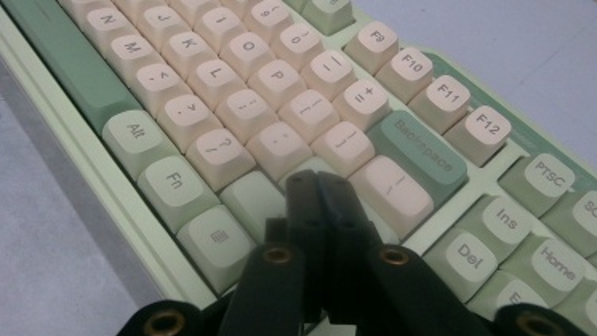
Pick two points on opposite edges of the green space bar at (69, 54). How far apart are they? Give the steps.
Physical size ≈ 1.7 cm
Edges: (50, 69), (87, 41)
Size in the image = √((87 - 50)² + (69 - 41)²) = 46 px
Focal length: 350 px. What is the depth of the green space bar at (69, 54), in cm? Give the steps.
Depth = focal length · physical size / size in the image = 350 · 1.7 / 46 = 12.9 cm
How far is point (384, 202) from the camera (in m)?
0.115
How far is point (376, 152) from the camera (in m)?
0.127
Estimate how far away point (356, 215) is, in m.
0.081
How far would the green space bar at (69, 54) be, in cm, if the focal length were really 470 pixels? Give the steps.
Depth = focal length · physical size / size in the image = 470 · 1.7 / 46 = 17.4 cm
